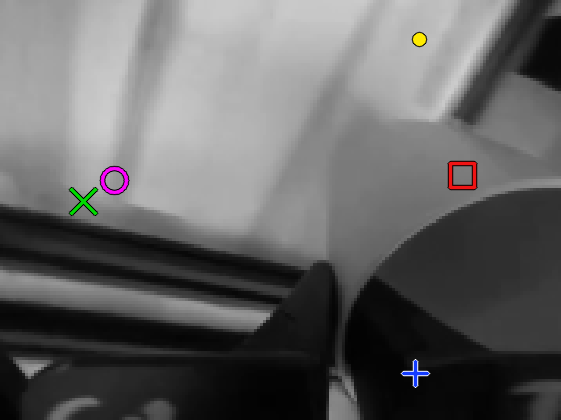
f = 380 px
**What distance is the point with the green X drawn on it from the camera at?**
18.6 cm

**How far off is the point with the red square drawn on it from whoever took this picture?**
8.0 cm

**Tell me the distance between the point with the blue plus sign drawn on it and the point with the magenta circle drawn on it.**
16.9 cm

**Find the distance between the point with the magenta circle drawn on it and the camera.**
18.4 cm

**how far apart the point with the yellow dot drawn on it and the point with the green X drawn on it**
17.7 cm

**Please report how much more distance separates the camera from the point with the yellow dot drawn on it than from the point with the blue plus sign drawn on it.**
12.4 cm

